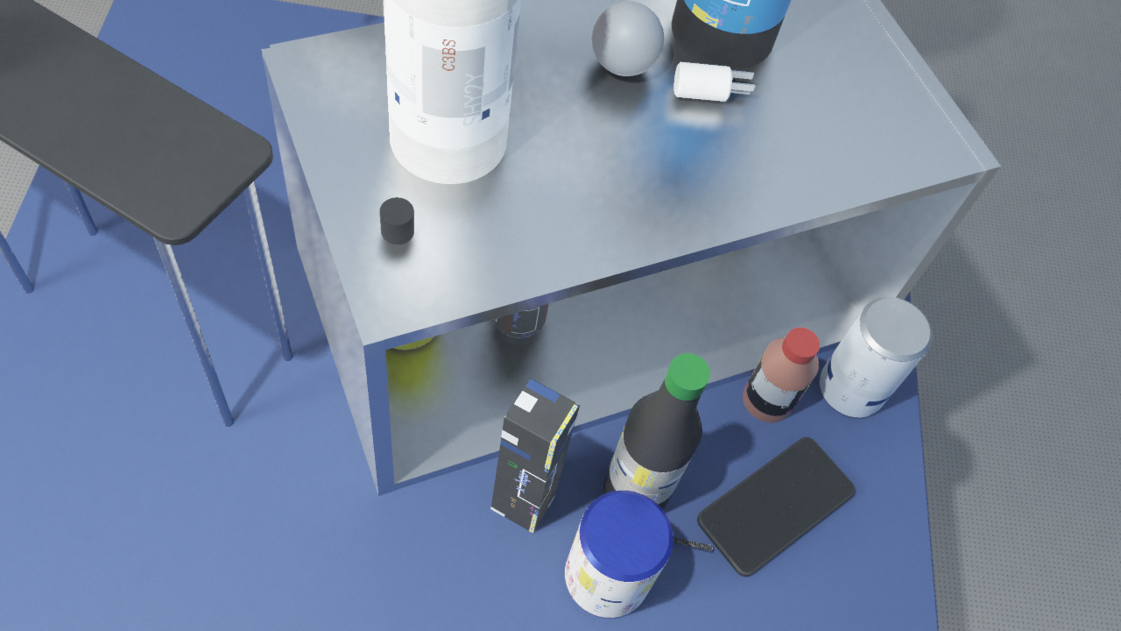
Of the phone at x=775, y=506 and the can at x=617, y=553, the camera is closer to the can.
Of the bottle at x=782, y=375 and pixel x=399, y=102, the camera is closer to pixel x=399, y=102.
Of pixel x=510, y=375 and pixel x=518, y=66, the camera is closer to pixel x=518, y=66.
